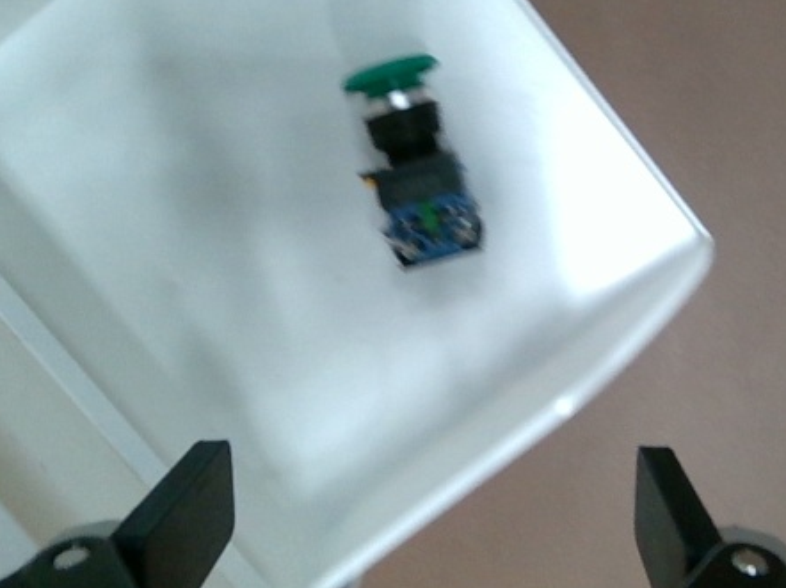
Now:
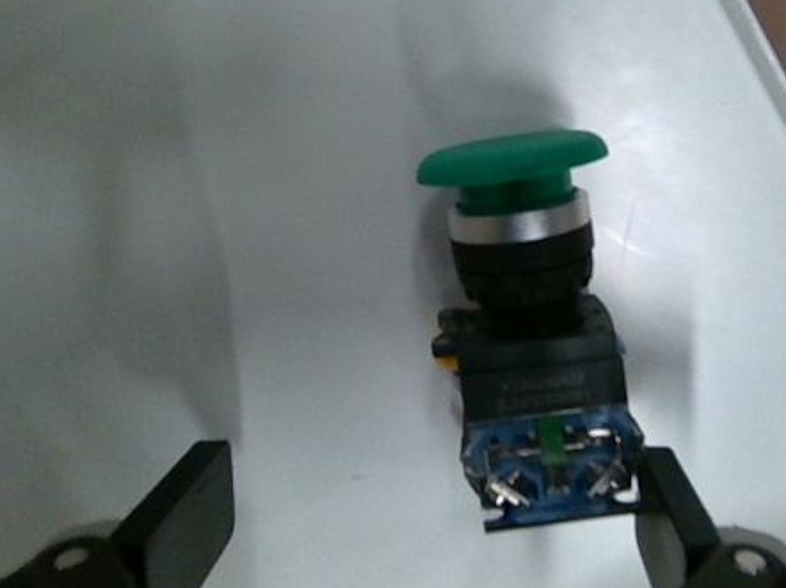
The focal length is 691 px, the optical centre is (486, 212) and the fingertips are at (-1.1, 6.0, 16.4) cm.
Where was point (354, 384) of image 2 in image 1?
[330, 223]
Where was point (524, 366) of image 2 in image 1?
[407, 177]
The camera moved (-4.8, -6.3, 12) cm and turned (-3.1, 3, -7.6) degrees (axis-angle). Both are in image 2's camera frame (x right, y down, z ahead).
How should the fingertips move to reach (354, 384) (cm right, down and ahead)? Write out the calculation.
Match in image 1: (330, 223)
Lens distortion: small
Corrected for the turn = (330, 223) rotated by (3.1, -3, 7.6) degrees = (294, 162)
Parallax in y = 162 - 384 = -222 px
Pixels from centre = 162 - 212 = -50 px
Depth = (focal length * move down - pixels from centre * move ahead) / parallax = (691 * (-6.3) - (-50) * 12) / (-222) = (-4353.3 - (-600)) / (-222) = -3753.3 / (-222) = 16.9 cm
Right of the camera = (x - centre x) * depth / focal length = (354 - 486) * 16.9 / 691 = -3.2 cm
Down from the camera = (y - centre y) * depth / focal length = (384 - 212) * 16.9 / 691 = 4.2 cm
From the fingertips = (right, down, depth) - fingertips = (-3.2, 4.2, 16.9) - (-1.1, 6.0, 16.4) = (-2.1, -1.8, 0.5) cm
Would the fingertips close on that exact spot? maybe
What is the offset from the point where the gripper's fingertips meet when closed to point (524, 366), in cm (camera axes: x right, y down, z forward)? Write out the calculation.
Match in image 1: (407, 177)
Lens distortion: small
Corrected for the turn = (407, 177) rotated by (3.1, -3, 7.6) degrees = (378, 126)
Parallax in y = 126 - 366 = -240 px
Pixels from centre = 126 - 212 = -86 px
Depth = (focal length * move down - pixels from centre * move ahead) / parallax = (691 * (-6.3) - (-86) * 12) / (-240) = (-4353.3 - (-1032)) / (-240) = -3321.3 / (-240) = 13.8 cm
Right of the camera = (x - centre x) * depth / focal length = (524 - 486) * 13.8 / 691 = 0.8 cm
Down from the camera = (y - centre y) * depth / focal length = (366 - 212) * 13.8 / 691 = 3.1 cm
From the fingertips = (right, down, depth) - fingertips = (0.8, 3.1, 13.8) - (-1.1, 6.0, 16.4) = (1.9, -2.9, -2.6) cm
Would the fingertips close on that exact spot? no
